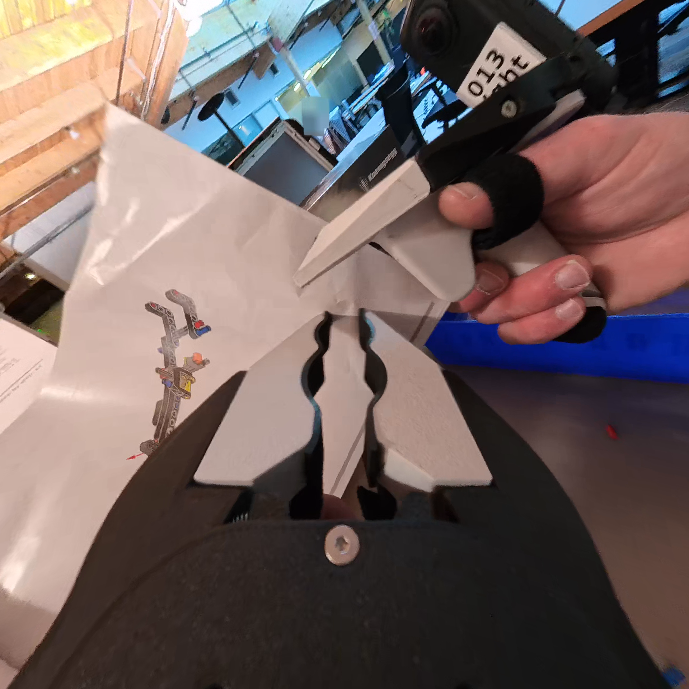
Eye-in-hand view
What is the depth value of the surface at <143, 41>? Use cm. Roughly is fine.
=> Approximately 422 cm.
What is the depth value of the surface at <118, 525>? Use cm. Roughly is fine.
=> Approximately 6 cm.
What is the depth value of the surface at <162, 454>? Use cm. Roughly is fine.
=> Approximately 7 cm.
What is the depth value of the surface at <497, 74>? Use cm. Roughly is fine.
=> Approximately 15 cm.
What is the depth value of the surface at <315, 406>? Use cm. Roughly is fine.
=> Approximately 8 cm.
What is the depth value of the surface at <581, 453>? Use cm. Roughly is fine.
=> Approximately 26 cm.
